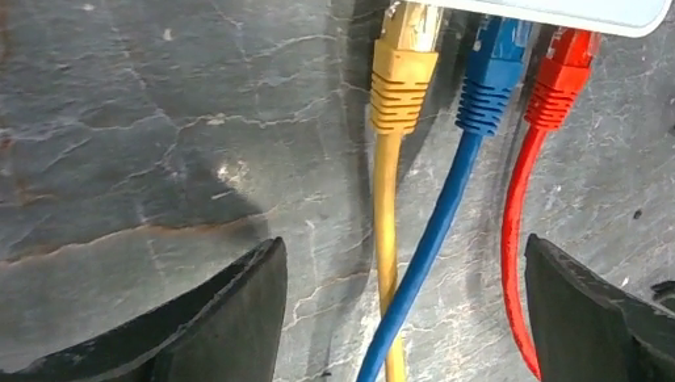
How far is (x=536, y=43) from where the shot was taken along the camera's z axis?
0.167 metres

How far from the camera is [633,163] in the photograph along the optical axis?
221 mm

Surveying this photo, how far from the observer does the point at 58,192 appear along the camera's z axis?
0.128 m

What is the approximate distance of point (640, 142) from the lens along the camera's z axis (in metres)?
0.216

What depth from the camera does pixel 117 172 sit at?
0.430 ft

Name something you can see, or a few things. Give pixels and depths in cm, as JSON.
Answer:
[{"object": "yellow plug", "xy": [403, 67], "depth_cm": 13.2}, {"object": "grey marbled counter", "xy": [45, 125], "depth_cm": 12.0}]

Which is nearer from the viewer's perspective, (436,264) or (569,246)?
(436,264)

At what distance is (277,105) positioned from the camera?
0.459ft

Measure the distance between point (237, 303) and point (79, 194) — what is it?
46 millimetres

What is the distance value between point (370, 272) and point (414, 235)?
1.8cm

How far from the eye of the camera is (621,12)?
0.145 m

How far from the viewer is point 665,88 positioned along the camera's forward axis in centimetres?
20.7

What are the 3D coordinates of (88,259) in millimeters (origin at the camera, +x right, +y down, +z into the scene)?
(-56, 15, 138)

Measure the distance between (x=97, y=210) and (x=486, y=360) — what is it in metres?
0.170

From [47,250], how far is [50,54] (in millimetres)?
43

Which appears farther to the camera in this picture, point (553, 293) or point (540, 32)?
point (540, 32)

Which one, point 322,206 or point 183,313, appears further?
point 322,206

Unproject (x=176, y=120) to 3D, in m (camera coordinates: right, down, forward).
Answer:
(-0.035, -0.016, 0.131)
